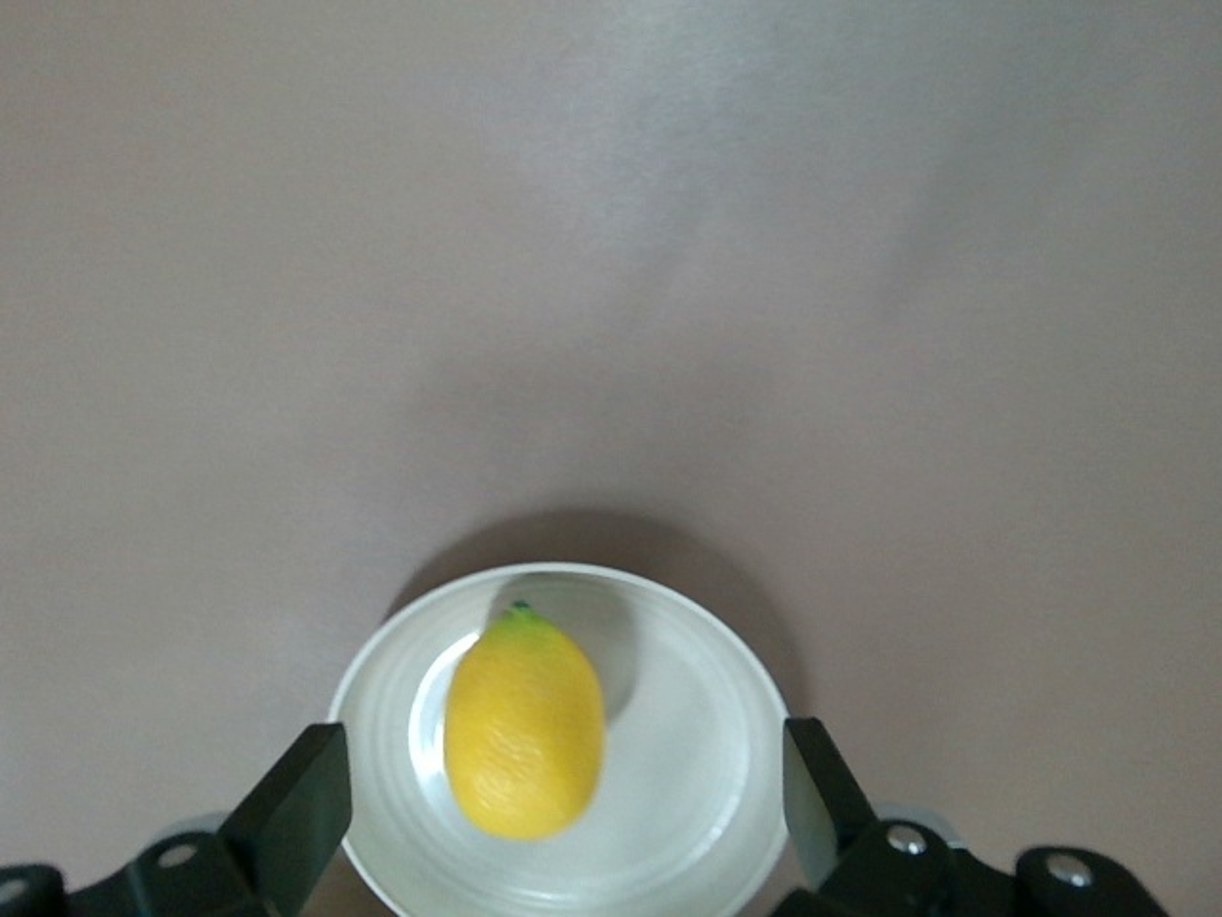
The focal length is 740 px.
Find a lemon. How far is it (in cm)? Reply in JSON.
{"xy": [524, 721], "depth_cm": 26.5}
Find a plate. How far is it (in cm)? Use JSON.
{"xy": [709, 772], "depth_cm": 32.1}
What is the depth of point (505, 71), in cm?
26.5
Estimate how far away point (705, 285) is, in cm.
28.3
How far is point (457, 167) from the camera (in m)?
0.273
